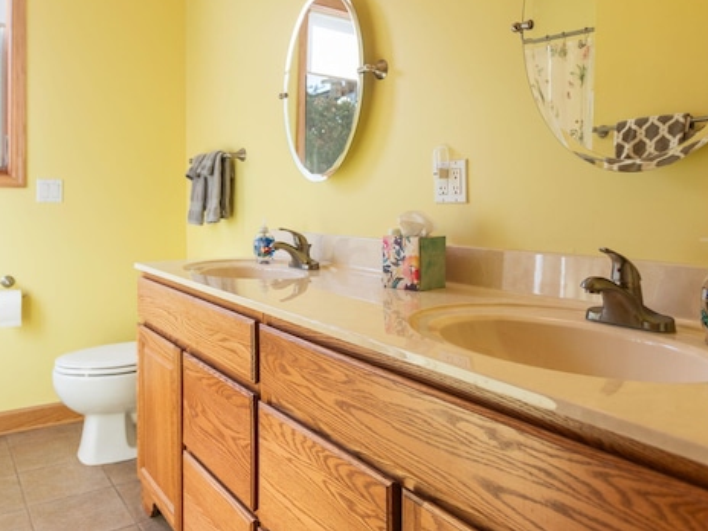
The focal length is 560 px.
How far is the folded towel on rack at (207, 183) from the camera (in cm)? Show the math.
Edge pixels: (210, 151), (210, 223)
True size ~ 32.2 cm
Size in the image = 223 - 151 = 72 px
Depth = focal length * true size / size in the image = 560 * 32.2 / 72 = 250.4 cm
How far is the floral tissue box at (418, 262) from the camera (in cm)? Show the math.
Edge pixels: (381, 262), (446, 262)
True size ~ 15.1 cm
Size in the image = 446 - 381 = 65 px
Depth = focal length * true size / size in the image = 560 * 15.1 / 65 = 130.1 cm
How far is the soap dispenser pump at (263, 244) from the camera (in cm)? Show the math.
Edge pixels: (264, 225), (263, 263)
True size ~ 13.3 cm
Size in the image = sqrt((264 - 263)**2 + (263 - 225)**2) = 38 px
Depth = focal length * true size / size in the image = 560 * 13.3 / 38 = 196.0 cm
